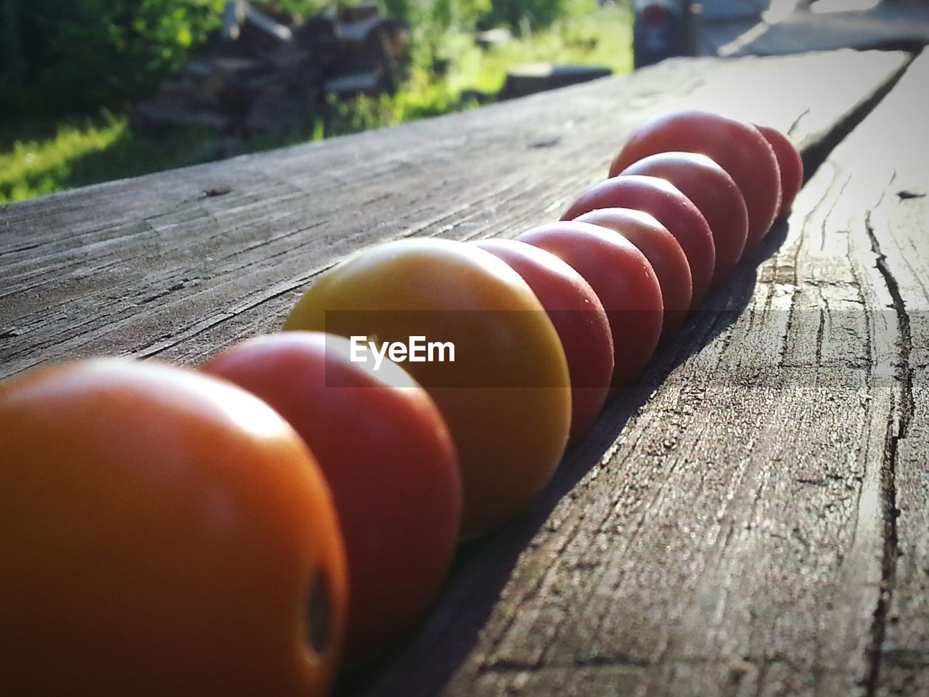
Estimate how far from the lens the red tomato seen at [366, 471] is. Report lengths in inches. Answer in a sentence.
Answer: Seen from the camera, the red tomato seen at [366, 471] lies at a depth of 5.7 in.
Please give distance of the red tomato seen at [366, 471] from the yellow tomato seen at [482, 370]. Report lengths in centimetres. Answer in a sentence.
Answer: The real-world distance between the red tomato seen at [366, 471] and the yellow tomato seen at [482, 370] is approximately 2.5 cm.
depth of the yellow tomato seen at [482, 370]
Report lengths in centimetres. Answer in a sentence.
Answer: The range from the camera to the yellow tomato seen at [482, 370] is 16.5 cm.
